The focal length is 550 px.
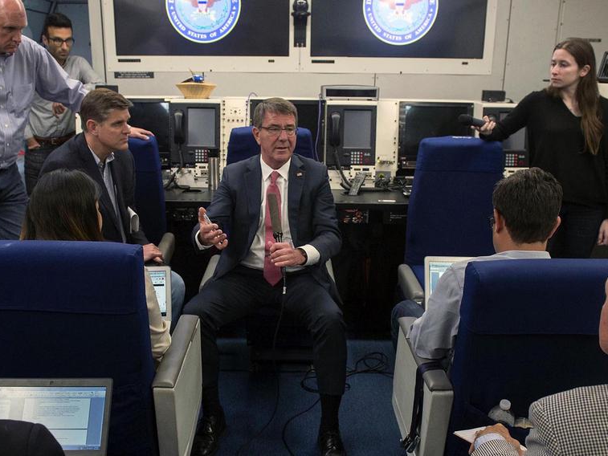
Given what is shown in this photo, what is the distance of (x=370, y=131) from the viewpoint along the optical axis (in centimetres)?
321

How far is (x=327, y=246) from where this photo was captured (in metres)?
2.33

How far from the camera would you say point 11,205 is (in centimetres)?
249

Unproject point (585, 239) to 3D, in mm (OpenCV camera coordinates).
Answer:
(1274, 53, 2533)

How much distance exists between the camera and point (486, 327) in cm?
133

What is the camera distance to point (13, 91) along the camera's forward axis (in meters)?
2.42

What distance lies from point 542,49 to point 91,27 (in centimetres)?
327

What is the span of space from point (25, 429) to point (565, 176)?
238cm

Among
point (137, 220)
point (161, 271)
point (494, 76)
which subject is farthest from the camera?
point (494, 76)

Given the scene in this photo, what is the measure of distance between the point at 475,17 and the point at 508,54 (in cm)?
37

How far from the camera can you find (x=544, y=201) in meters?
1.54

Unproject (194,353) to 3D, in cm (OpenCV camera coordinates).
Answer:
(-38, 43, 186)

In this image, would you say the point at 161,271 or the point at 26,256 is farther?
the point at 161,271

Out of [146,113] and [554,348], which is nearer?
[554,348]

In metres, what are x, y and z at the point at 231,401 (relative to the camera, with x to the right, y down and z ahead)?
(-0.33, 0.78, 2.45)

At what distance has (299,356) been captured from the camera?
271 centimetres

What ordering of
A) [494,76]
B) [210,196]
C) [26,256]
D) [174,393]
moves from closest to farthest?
[26,256] → [174,393] → [210,196] → [494,76]

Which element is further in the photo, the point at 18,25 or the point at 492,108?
the point at 492,108

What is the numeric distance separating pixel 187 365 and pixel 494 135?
1749 mm

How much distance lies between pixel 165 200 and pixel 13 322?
156 cm

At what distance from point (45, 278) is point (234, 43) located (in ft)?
10.1

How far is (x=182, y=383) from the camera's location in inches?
63.2

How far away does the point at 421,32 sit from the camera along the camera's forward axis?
3994 mm
